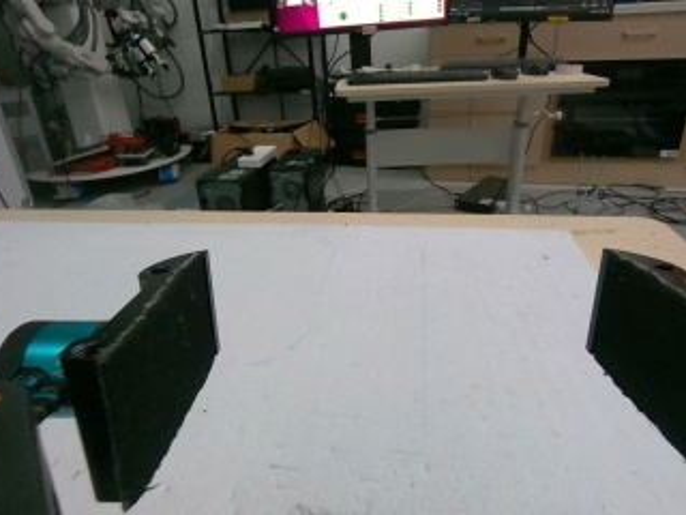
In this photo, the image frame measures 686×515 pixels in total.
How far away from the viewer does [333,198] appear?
2457 millimetres

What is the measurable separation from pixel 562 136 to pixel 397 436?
2634 mm

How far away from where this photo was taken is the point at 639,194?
2.40 m

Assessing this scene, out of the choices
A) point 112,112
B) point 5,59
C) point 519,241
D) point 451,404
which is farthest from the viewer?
point 112,112

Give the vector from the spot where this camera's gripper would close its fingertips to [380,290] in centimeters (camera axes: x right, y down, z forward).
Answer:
(1.5, 1.7, 21.4)

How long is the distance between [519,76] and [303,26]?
765 millimetres

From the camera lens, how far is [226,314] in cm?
30.8

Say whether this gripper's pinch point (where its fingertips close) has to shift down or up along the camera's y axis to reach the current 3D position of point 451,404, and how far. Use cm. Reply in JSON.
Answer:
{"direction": "down", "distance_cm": 6.5}

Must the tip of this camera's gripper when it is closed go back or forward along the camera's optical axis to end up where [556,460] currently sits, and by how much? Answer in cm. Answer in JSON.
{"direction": "forward", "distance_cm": 8.1}

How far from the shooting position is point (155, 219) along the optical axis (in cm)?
52.0

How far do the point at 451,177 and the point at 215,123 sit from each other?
167.9 cm

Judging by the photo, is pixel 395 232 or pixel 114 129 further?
pixel 114 129

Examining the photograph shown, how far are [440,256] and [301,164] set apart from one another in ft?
5.01

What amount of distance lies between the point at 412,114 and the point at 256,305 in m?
2.58

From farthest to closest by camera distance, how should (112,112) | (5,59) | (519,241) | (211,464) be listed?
(112,112) → (5,59) → (519,241) → (211,464)

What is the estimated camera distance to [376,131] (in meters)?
1.82

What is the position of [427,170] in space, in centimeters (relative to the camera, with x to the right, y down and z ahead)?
(50.5, -51.6, 275.9)

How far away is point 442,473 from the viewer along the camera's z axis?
191mm

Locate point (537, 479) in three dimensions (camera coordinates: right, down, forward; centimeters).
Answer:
(7.9, 9.0, 18.6)

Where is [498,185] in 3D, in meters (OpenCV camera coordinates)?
(0.808, -0.373, 2.398)

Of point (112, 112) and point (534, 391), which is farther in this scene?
point (112, 112)

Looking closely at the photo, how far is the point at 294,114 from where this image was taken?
11.119 feet

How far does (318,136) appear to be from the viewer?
9.371ft

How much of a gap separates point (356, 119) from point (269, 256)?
2646mm

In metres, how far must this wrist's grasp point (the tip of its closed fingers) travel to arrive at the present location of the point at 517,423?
0.14

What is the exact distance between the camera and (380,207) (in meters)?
2.40

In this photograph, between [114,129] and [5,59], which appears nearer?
[5,59]
